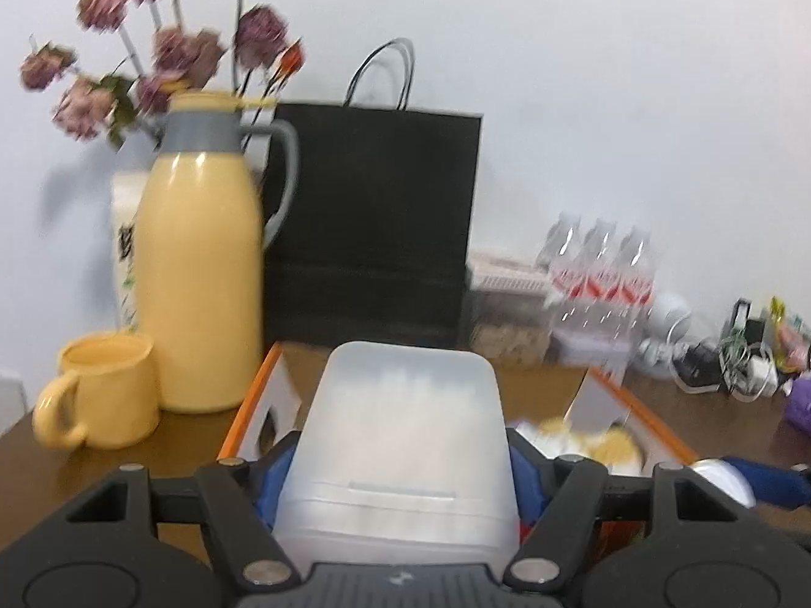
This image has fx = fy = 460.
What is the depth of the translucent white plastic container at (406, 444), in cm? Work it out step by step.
Real size ≈ 5.7 cm
Edge pixels: (295, 457), (508, 455)
Size in pixels = √((508 − 295)² + (457 − 455)²) = 213 px
Depth = focal length × real size ÷ size in pixels = 460 × 5.7 ÷ 213 = 12.3 cm
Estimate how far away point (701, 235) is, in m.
0.67
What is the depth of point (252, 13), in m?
0.39
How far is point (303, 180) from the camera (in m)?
0.53
